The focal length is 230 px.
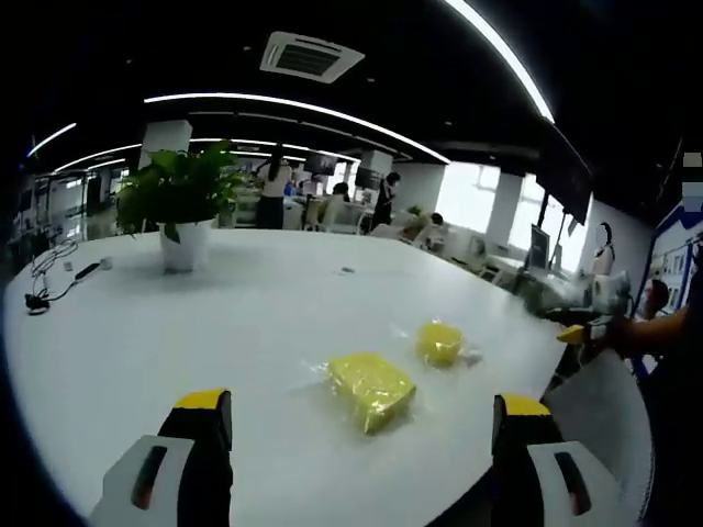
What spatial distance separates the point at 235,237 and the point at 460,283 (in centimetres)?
89.4

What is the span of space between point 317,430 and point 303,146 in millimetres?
6384

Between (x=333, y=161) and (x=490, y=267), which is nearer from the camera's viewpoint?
(x=490, y=267)

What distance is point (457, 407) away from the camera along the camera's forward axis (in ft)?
0.89

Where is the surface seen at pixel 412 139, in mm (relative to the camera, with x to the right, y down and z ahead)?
(994, -2907, 3947)

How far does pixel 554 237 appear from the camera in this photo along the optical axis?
299.6 cm

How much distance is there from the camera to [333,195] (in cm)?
264.2

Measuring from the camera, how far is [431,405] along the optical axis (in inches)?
10.62

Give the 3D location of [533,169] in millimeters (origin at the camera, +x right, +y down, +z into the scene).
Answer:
(3347, -2258, 3226)

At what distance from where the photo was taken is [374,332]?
1.372ft

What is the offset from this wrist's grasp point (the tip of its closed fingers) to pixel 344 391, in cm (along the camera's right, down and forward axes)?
(-1.8, 6.5, 10.7)

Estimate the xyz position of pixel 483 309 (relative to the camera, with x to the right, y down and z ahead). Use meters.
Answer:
(0.375, 0.077, 0.649)

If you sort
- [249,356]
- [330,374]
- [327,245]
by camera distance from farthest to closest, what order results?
[327,245], [249,356], [330,374]

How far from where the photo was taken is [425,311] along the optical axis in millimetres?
551

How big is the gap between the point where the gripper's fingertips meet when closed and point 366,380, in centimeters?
13.3

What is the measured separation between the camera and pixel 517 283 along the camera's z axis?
942 millimetres

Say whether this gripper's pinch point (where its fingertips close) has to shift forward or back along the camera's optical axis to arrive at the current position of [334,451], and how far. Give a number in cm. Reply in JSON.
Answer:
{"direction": "forward", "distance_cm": 6.2}

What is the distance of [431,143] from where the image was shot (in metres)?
4.04

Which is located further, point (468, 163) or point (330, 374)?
point (468, 163)

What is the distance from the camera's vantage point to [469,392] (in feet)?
0.99

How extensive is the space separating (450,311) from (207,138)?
6.43 metres

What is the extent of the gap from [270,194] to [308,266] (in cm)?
227.5

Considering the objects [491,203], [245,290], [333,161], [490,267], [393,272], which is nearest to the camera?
[245,290]

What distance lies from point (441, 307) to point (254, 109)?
5.30m

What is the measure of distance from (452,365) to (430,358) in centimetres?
4.3

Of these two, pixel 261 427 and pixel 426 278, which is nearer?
pixel 261 427

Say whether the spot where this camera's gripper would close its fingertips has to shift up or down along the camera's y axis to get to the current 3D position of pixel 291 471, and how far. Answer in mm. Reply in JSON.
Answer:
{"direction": "down", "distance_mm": 121}
